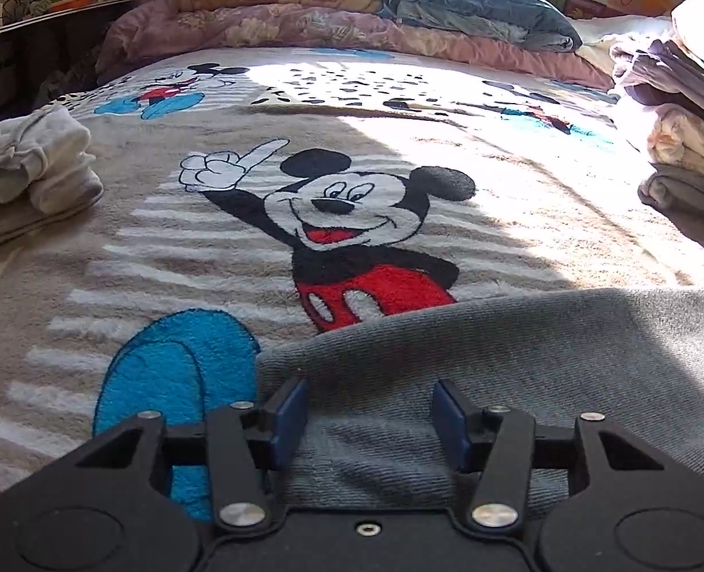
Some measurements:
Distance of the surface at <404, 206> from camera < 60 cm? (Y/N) Y.
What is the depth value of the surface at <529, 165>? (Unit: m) About 0.377 m from the camera.
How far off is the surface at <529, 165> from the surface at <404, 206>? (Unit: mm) My estimate is 173 mm.
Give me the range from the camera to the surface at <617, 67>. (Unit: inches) Roughly 13.9 in.
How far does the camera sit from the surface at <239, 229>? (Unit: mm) Somewhere near 263 mm.
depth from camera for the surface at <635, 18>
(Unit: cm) Its depth is about 102.9 cm.
